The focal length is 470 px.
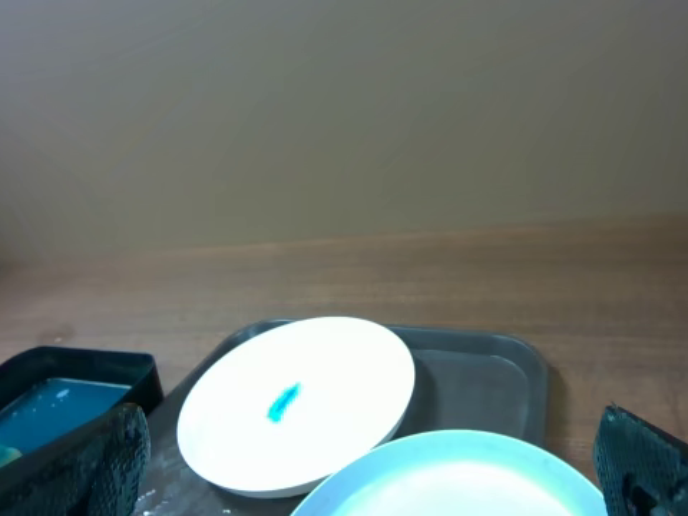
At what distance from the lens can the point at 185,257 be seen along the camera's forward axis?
0.743 meters

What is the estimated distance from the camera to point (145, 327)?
1.832ft

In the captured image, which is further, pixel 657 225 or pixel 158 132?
pixel 158 132

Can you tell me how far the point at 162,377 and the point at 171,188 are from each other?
1.209 feet

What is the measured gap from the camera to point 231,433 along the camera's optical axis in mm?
355

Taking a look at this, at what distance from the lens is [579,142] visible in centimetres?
52.0

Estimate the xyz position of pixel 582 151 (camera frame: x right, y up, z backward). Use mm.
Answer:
(278, 124, -523)

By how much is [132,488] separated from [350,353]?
322mm

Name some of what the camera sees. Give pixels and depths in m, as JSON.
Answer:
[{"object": "tray", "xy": [492, 376], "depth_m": 0.356}]

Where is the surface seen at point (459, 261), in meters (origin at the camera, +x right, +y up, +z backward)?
(0.135, -0.004, -0.535)

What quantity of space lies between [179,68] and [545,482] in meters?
0.630

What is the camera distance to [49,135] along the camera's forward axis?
0.758 m

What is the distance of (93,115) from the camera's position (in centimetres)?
71.3

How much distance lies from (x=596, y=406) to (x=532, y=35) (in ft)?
1.262

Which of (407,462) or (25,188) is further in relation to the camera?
(25,188)

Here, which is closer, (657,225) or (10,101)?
(657,225)

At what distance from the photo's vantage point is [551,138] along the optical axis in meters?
0.527

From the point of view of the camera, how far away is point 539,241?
1.756ft
